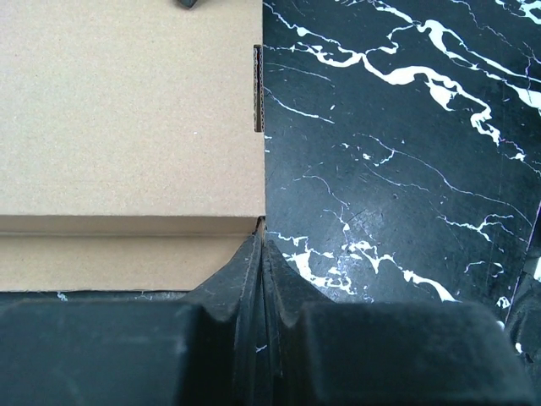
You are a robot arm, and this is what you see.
lateral offset of the thin brown corrugated-cardboard paper box at (132, 173) from the gripper fingers, in cm? No need to be exact. Write numbers in words. -> six centimetres left
In gripper-forward terms, how far away is the thin brown corrugated-cardboard paper box at (132, 173) from the tips, in cm? No need to be exact. Write numbers in words. -> two centimetres
